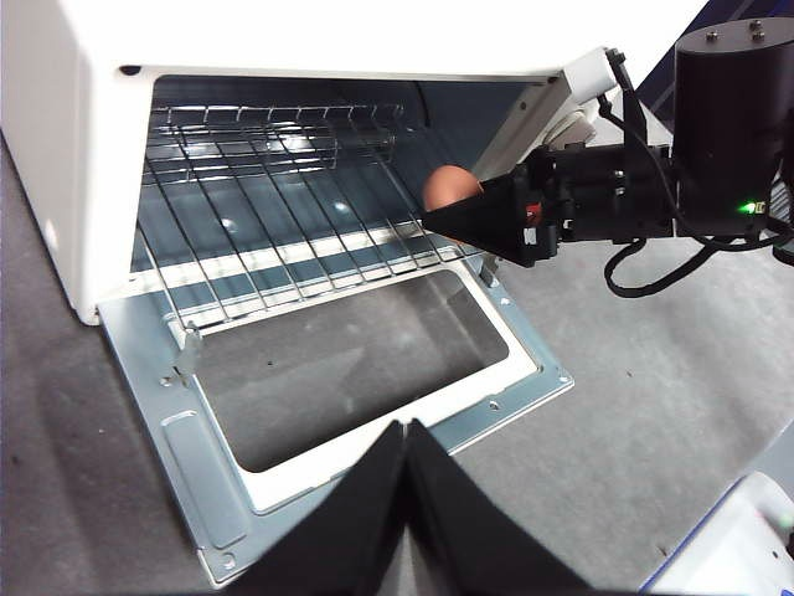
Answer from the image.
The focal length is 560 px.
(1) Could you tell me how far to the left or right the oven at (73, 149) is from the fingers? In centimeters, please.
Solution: Left 13.6 cm.
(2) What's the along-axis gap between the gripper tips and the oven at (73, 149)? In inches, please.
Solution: ~5.2 in.
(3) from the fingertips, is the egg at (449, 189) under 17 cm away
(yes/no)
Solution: No.
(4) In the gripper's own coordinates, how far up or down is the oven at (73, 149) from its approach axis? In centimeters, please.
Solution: Up 4.7 cm.
